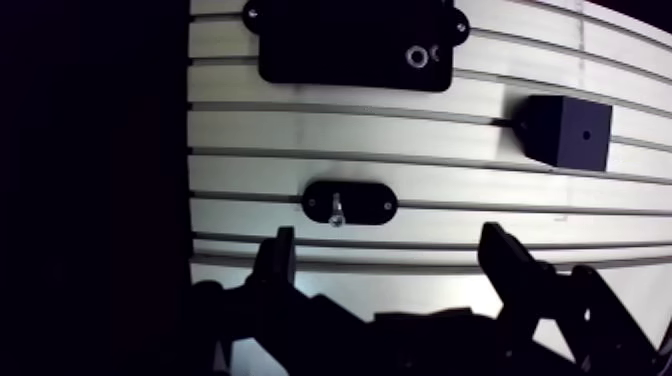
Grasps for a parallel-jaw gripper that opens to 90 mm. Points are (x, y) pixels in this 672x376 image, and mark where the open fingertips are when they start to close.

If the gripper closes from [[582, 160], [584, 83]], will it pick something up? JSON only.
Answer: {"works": false, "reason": "finger_hits_object"}

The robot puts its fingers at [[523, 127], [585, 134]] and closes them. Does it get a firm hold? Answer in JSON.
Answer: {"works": false, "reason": "finger_hits_object"}

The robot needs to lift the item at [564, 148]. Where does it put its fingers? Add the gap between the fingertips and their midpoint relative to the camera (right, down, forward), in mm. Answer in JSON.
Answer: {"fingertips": [[566, 91], [566, 171]], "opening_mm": 89, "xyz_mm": [272, -67, 358]}

